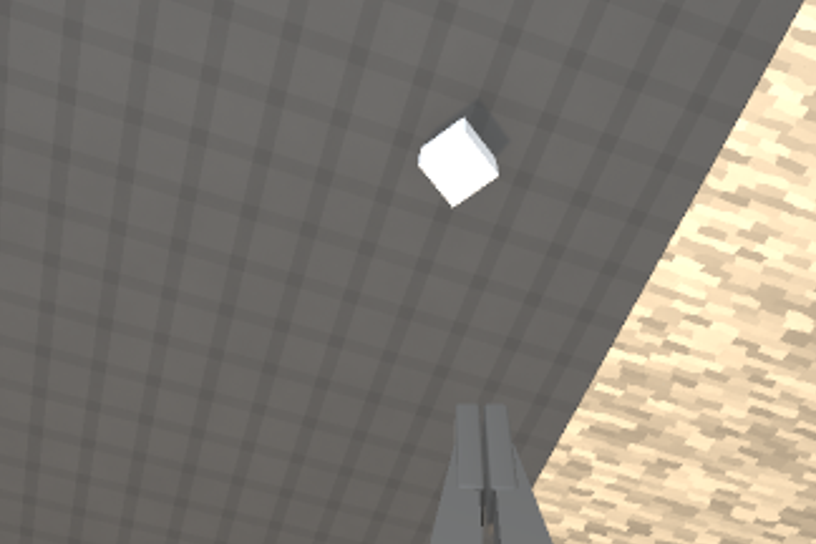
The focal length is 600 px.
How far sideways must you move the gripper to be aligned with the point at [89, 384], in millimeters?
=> 285 millimeters to the left or so.
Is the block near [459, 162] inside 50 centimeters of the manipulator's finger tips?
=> yes
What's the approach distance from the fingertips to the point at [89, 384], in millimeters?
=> Estimated 252 millimeters.
